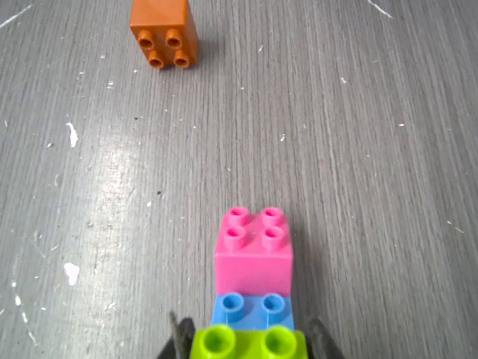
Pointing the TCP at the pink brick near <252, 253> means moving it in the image up.
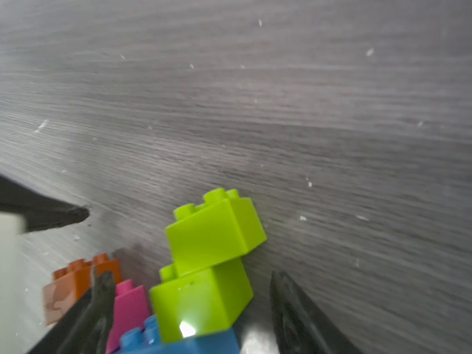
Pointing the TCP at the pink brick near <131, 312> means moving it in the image down.
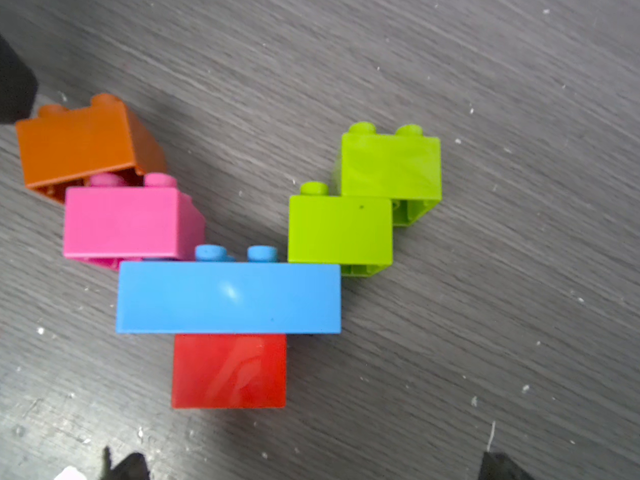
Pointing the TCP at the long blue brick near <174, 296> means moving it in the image up.
